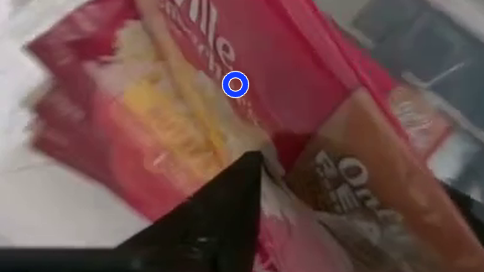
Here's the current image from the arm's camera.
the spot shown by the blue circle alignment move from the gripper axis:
20 mm to the left, then 25 mm up
